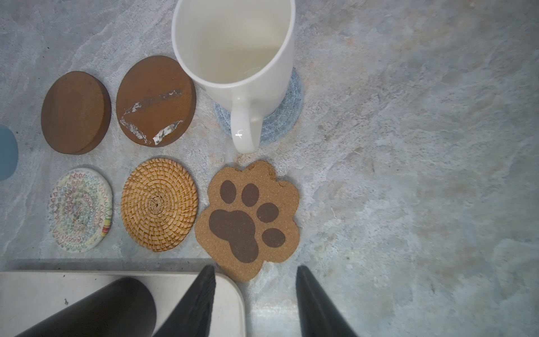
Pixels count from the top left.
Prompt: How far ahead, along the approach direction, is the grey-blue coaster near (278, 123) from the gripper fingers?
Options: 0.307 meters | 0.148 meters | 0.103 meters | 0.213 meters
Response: 0.148 meters

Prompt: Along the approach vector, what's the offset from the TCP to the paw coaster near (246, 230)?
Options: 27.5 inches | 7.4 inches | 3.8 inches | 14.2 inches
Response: 3.8 inches

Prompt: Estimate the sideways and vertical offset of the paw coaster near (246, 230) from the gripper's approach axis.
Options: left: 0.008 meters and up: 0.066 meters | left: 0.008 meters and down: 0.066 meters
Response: left: 0.008 meters and down: 0.066 meters

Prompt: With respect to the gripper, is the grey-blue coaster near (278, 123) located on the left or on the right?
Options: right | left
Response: right

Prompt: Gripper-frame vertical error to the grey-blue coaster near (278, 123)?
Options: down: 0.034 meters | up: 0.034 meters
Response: up: 0.034 meters

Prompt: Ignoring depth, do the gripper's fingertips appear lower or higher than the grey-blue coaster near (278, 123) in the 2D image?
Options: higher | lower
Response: lower

